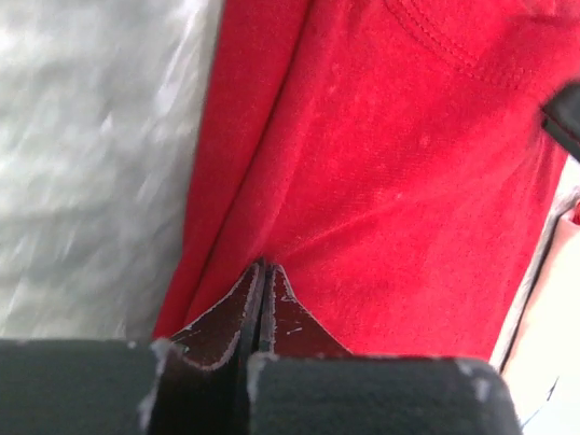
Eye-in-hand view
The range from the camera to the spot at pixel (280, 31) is 123 mm.
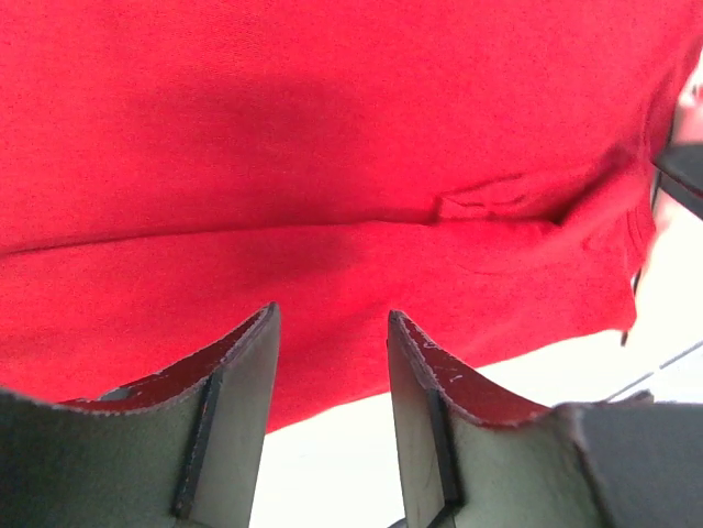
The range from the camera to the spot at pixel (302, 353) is 217 mm.
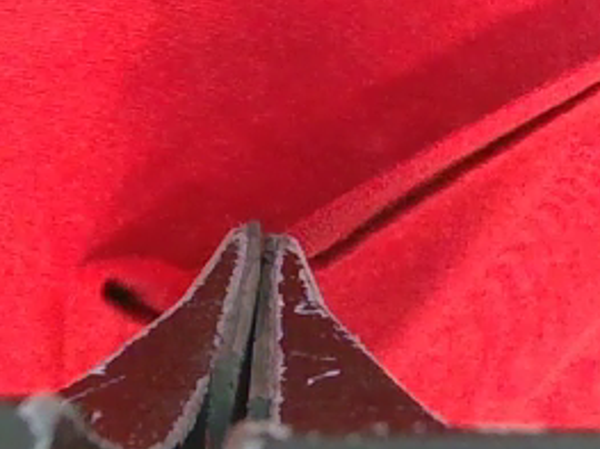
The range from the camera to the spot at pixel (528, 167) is 211 mm.
